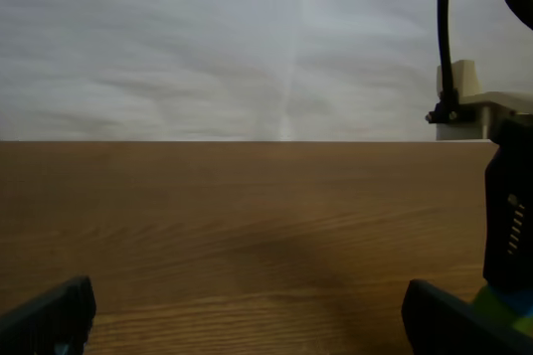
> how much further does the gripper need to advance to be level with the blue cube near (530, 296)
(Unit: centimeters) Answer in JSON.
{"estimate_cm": 9.1}
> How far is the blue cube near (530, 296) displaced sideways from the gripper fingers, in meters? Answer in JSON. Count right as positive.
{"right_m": 0.177}
